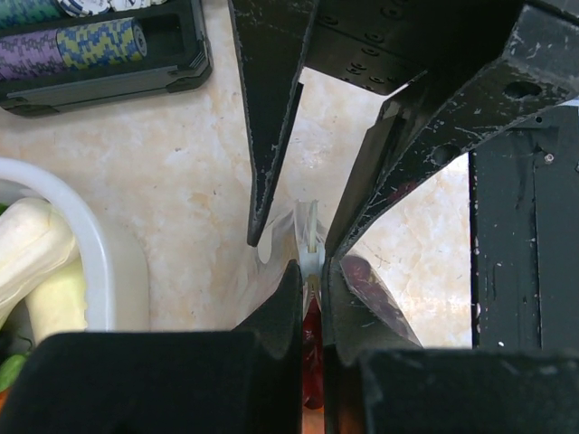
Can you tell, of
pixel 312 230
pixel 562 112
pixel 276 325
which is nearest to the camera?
pixel 276 325

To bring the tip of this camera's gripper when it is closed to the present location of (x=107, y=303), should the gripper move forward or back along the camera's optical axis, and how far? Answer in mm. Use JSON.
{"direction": "forward", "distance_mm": 98}

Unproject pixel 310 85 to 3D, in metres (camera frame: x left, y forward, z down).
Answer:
(-0.023, 0.413, -0.139)

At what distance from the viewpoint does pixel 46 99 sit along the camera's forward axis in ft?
1.26

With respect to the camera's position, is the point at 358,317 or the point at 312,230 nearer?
the point at 358,317

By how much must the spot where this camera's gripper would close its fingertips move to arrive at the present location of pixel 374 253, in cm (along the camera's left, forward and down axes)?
(-7.6, 24.1, 1.8)

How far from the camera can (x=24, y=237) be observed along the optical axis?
29.6cm

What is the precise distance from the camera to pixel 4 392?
31.7cm

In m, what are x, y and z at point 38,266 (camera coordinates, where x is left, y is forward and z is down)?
(0.189, 0.307, 0.037)

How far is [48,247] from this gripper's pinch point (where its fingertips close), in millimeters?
243

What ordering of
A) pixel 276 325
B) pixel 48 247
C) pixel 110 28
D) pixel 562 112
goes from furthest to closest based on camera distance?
pixel 562 112 → pixel 110 28 → pixel 48 247 → pixel 276 325

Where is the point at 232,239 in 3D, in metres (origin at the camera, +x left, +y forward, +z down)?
(0.057, 0.398, 0.022)

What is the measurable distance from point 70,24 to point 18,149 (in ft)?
0.47

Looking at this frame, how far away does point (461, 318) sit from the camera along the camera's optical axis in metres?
0.38

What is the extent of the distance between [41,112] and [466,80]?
43.8 centimetres

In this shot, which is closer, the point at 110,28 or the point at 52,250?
the point at 52,250

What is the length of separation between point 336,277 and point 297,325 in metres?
0.04

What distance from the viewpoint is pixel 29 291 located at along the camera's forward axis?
1.077 ft

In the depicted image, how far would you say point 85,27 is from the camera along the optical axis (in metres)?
0.36

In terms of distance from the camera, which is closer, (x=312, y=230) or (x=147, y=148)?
(x=312, y=230)

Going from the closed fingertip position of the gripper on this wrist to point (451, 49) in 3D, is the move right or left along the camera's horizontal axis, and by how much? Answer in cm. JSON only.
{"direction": "right", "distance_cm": 3.3}

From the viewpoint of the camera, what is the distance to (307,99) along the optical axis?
0.41 m

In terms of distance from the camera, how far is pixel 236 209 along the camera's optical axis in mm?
401

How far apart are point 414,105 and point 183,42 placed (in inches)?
12.87

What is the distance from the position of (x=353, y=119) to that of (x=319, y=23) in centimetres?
29.5

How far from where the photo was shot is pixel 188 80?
0.39 meters

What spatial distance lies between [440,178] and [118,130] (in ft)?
1.10
